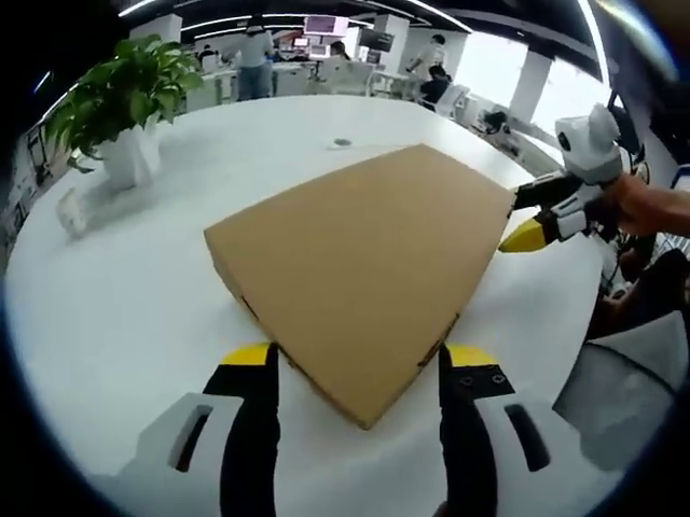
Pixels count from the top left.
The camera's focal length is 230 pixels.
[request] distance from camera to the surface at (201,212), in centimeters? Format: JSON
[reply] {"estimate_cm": 26.9}
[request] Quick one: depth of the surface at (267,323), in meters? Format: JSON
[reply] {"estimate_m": 0.103}
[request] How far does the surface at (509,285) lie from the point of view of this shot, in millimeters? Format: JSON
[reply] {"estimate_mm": 260}
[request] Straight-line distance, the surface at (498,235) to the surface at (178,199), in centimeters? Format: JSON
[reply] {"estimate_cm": 42.7}
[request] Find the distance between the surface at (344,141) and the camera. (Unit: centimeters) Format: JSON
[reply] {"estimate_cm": 47.3}
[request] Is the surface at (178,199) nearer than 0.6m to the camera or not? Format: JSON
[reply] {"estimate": true}
